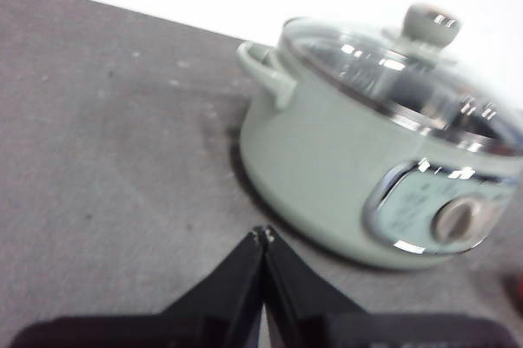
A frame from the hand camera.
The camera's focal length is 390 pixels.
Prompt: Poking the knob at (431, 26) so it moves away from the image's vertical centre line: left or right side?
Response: left

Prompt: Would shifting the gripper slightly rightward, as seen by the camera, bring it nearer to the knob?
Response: yes

